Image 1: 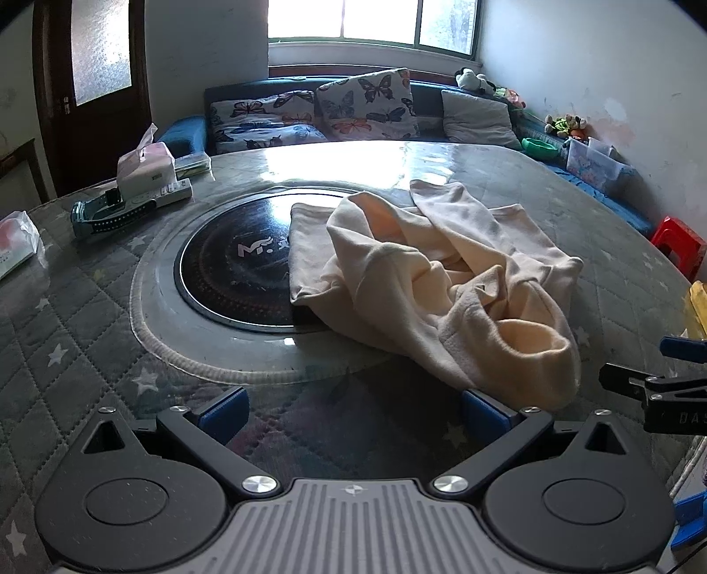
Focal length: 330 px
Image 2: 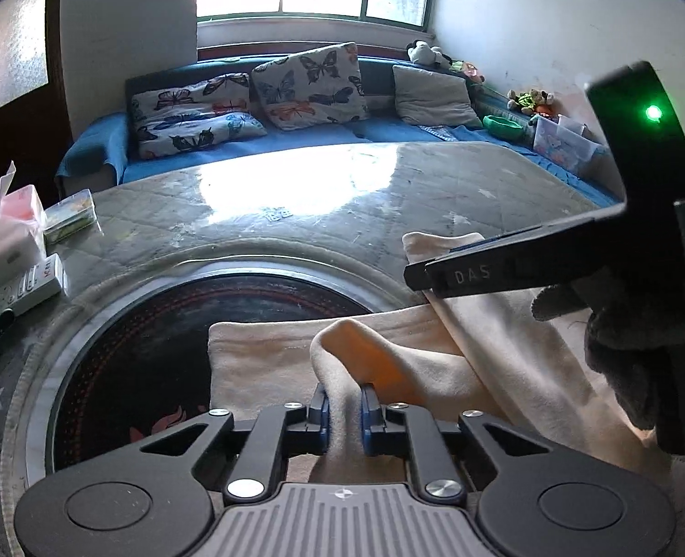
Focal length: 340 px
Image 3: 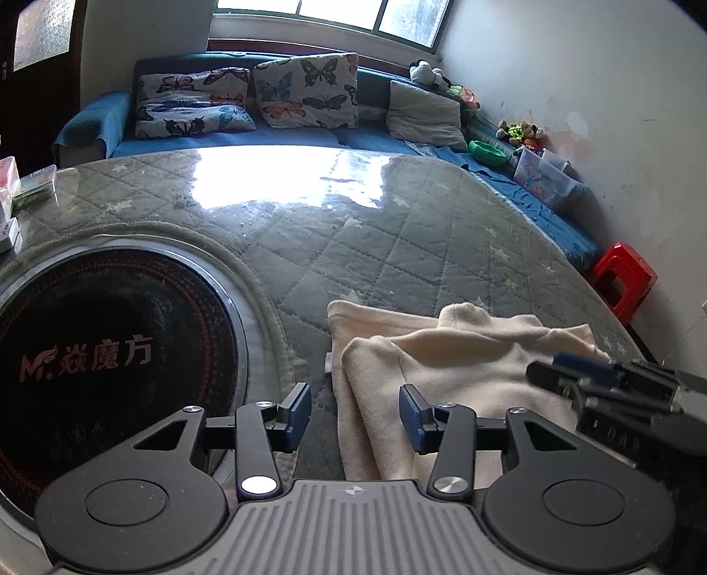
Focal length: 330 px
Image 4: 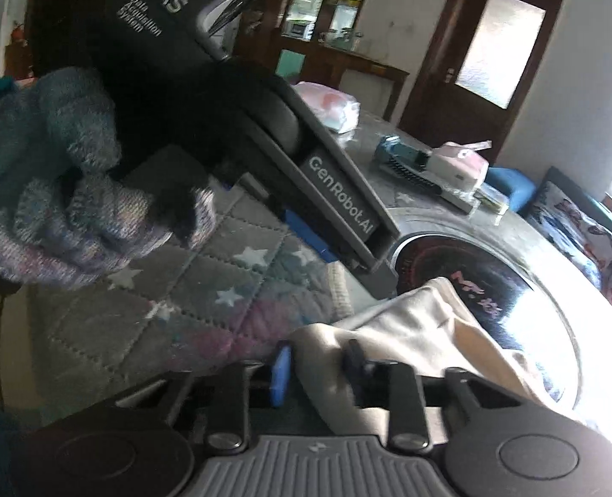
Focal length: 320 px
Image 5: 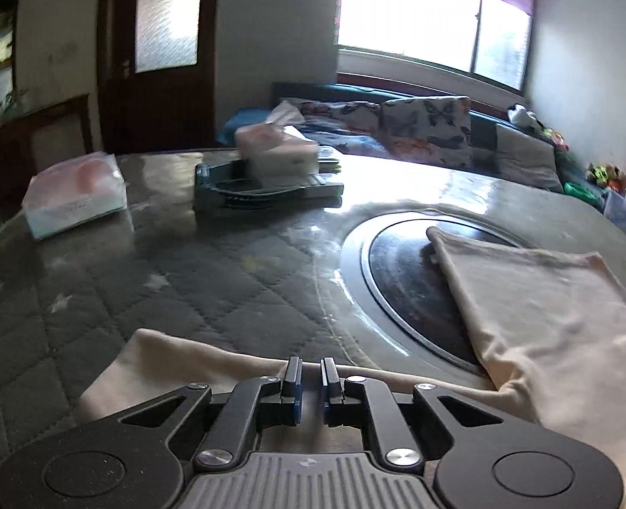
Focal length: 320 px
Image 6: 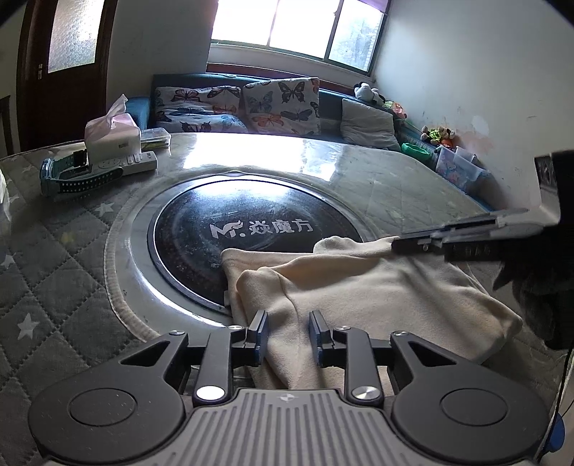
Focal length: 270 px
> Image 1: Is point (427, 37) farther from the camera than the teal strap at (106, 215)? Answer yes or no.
yes
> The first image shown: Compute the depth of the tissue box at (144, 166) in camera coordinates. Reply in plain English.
I'd estimate 13.8 inches.
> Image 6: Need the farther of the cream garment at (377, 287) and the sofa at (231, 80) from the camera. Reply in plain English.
Farther: the sofa
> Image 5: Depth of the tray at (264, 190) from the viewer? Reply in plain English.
Maybe 13.5 inches.
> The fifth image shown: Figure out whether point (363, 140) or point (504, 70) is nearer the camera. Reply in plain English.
Point (363, 140) is closest.
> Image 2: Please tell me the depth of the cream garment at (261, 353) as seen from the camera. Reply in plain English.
I'd estimate 7.4 inches.
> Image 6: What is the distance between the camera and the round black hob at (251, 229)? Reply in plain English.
Roughly 10.9 inches from the viewpoint.
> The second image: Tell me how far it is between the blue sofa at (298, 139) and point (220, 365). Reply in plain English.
It's about 57.3 inches.
